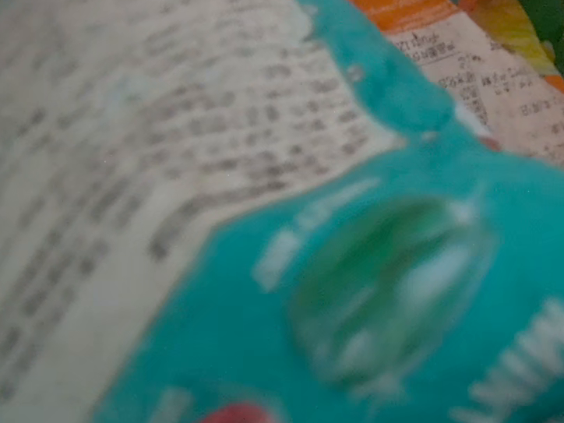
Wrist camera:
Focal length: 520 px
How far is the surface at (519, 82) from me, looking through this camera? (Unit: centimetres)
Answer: Approximately 10.0 centimetres.
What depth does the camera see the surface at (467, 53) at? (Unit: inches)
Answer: Approximately 3.9 inches.
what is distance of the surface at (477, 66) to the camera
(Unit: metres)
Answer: Approximately 0.100 metres.
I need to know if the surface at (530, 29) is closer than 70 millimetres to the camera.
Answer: No.
